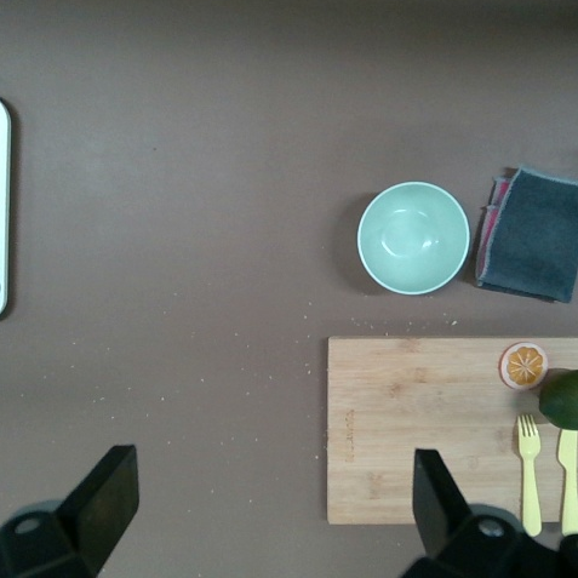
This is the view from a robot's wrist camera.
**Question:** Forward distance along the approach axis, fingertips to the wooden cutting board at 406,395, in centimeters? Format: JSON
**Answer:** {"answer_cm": 38.5}

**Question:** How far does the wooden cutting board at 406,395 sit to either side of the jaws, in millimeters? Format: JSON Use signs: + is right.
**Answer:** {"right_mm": 129}

